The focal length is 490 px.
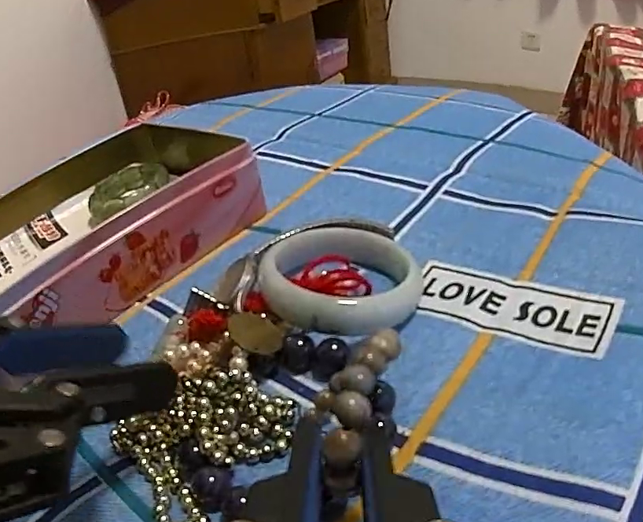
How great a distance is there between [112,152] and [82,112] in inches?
47.86

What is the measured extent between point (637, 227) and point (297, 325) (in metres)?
0.174

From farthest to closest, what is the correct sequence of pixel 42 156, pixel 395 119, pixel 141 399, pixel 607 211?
pixel 42 156 > pixel 395 119 > pixel 607 211 > pixel 141 399

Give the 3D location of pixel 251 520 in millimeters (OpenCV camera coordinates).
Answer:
(-14, 50, 83)

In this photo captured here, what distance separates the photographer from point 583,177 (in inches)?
10.34

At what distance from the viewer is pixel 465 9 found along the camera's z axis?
1.931m

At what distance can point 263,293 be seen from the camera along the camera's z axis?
20.2 cm

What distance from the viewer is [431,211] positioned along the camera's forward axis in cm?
26.8

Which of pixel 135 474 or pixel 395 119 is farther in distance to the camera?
pixel 395 119

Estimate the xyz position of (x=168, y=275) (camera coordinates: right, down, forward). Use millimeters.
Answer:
(-84, 7, 257)

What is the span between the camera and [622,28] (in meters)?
0.940

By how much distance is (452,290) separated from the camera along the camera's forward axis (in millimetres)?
212

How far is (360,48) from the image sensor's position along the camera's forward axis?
6.213 ft

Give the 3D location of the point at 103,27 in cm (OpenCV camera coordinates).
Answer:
(-70.3, -77.7, 132.6)

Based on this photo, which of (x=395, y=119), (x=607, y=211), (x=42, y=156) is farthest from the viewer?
(x=42, y=156)

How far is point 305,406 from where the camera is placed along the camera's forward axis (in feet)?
0.567

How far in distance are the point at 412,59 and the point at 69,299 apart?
2298 mm

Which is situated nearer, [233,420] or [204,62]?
[233,420]

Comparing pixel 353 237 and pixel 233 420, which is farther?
pixel 353 237

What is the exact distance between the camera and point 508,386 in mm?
160

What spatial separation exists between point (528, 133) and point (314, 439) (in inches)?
12.03

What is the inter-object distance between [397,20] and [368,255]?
222.3 cm

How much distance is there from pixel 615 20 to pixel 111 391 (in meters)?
2.313
